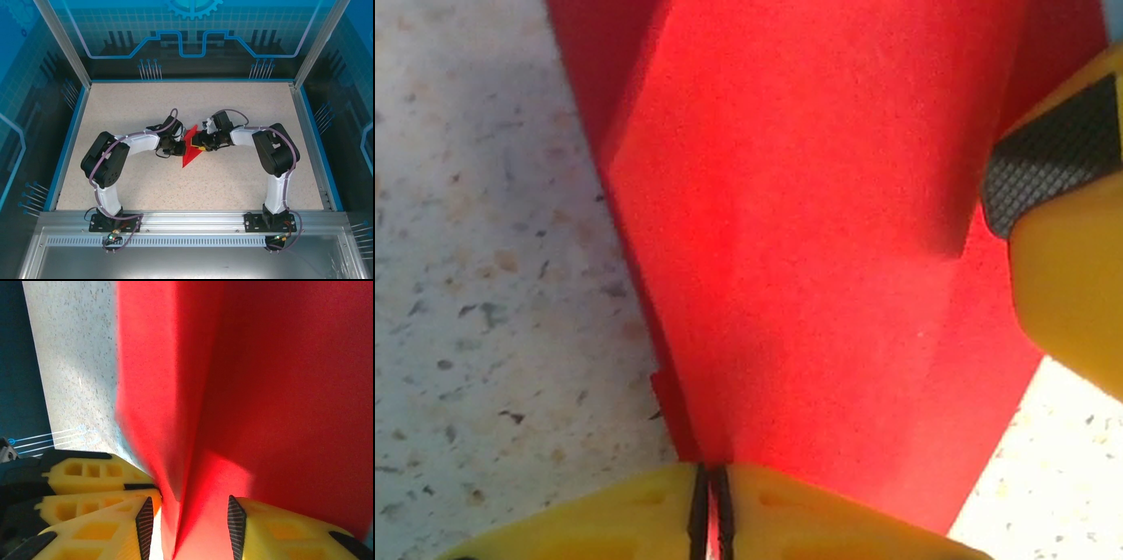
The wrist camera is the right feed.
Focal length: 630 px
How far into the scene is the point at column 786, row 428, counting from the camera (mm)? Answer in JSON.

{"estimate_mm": 104}

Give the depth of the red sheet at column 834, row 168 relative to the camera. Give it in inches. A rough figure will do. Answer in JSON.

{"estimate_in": 4}

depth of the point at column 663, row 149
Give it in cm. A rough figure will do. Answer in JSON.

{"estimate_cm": 9}

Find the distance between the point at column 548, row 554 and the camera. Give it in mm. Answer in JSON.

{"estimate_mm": 66}

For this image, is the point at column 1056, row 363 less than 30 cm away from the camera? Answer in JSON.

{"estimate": true}

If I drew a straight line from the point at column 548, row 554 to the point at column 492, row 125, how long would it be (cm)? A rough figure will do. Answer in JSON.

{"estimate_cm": 5}

